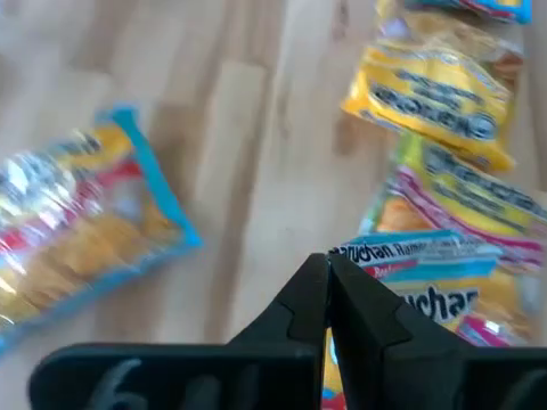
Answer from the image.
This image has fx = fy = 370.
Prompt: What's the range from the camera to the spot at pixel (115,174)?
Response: 9.2 inches.

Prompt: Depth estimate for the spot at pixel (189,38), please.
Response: 12.6 inches.

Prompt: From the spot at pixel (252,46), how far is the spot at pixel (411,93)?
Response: 5.5 inches.

